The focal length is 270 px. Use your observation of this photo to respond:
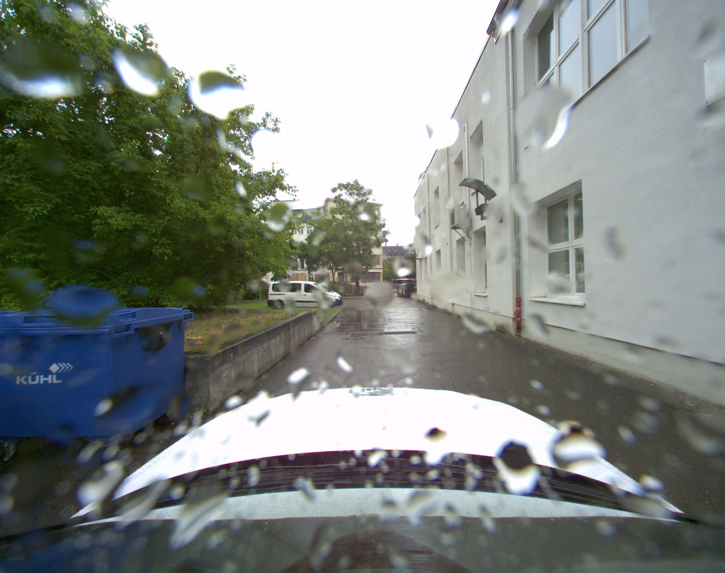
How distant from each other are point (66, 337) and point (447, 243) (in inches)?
501

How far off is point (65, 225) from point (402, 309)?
1334 centimetres

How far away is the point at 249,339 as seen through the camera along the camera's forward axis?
4.23m

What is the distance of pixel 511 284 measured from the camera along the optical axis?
7362mm

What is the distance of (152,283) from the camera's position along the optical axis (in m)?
6.42

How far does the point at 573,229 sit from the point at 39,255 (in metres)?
10.5

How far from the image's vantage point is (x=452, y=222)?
1059 cm

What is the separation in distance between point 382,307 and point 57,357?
52.1ft

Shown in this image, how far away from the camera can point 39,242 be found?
5318mm

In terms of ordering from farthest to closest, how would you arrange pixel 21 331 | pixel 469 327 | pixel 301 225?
pixel 469 327
pixel 301 225
pixel 21 331

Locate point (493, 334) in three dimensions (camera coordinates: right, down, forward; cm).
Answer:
(365, 142, 786)

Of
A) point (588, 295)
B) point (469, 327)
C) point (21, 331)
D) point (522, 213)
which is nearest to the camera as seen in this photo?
point (21, 331)

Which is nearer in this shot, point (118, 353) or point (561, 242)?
point (118, 353)

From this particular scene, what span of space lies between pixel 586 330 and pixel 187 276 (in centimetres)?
1047

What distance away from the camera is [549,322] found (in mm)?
6003

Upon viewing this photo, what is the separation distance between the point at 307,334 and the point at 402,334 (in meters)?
2.87

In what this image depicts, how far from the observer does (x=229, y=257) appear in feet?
27.1

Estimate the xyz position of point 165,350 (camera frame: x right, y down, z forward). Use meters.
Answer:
(-2.08, 0.67, 2.78)

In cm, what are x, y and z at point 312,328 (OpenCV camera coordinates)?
(-171, 136, 851)

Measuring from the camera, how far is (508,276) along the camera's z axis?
7.45 metres

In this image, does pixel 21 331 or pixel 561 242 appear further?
pixel 561 242

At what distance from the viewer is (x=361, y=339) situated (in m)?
7.84
